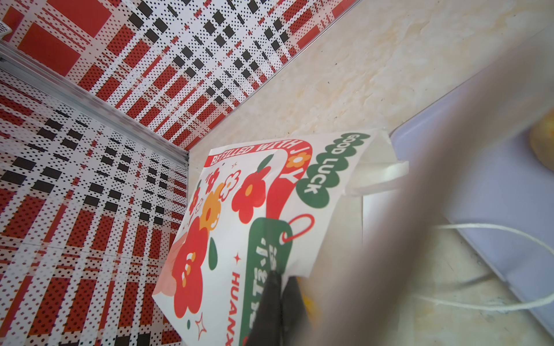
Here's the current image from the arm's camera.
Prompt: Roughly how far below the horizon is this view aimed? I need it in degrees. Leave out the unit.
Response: 46

